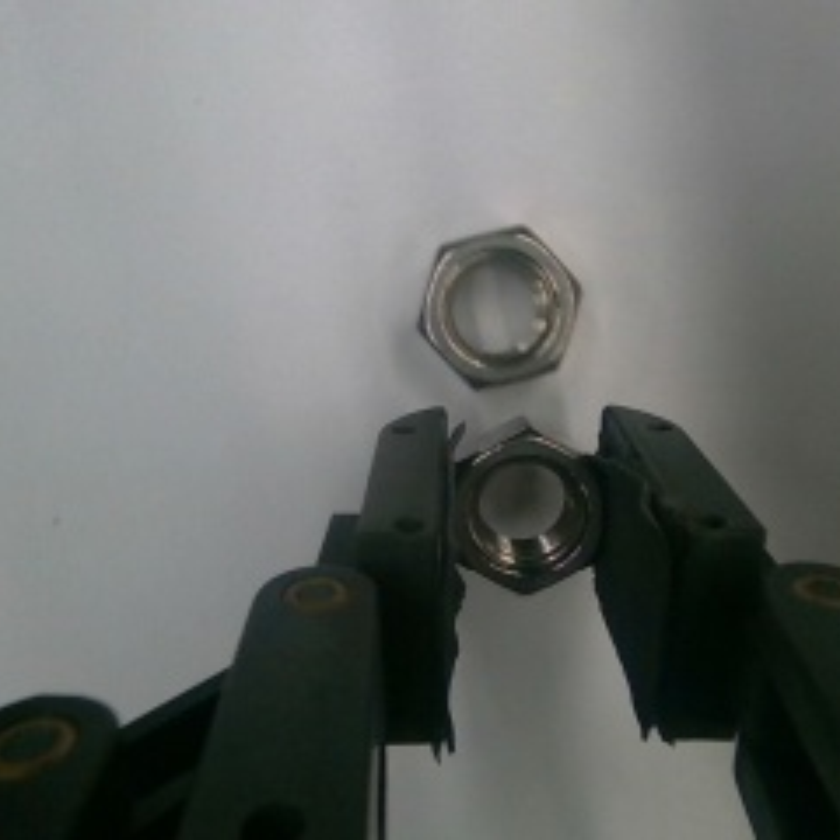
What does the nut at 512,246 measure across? about 2.3 centimeters
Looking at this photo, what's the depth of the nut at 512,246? about 10.6 centimeters
